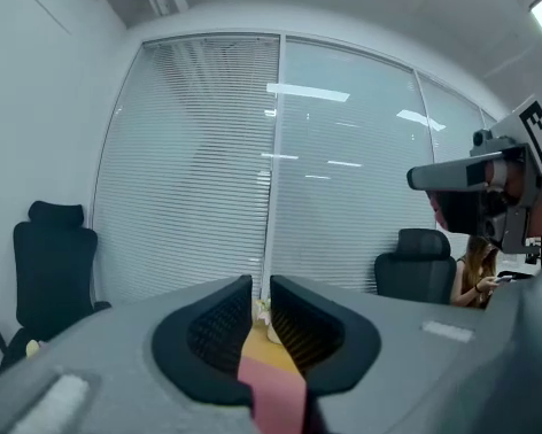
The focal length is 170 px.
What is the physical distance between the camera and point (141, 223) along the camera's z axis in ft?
2.667

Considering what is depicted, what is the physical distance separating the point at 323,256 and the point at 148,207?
96.9 cm

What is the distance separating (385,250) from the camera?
0.922 metres

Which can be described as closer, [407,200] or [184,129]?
[184,129]

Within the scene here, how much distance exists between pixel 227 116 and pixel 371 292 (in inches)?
50.89

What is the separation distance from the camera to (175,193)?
821 mm

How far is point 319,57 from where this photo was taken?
0.836 m

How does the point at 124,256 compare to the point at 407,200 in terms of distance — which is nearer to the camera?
the point at 124,256

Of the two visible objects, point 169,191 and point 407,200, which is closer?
point 169,191

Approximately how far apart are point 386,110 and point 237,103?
95.0cm

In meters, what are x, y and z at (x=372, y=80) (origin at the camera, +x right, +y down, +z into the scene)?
(0.711, -0.891, 0.869)

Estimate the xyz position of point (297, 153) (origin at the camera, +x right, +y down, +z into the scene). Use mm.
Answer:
(144, -330, 858)

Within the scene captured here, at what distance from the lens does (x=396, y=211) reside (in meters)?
0.917

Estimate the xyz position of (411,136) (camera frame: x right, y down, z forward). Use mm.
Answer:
(951, -505, 906)

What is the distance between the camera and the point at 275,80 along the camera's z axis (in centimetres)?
83.0

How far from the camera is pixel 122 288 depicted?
81.9cm

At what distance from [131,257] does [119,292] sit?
0.872ft

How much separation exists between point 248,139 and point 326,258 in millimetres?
750

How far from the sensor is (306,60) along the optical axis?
831 mm

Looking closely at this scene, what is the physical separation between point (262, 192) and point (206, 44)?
1108 mm

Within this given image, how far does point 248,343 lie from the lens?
53.1 cm
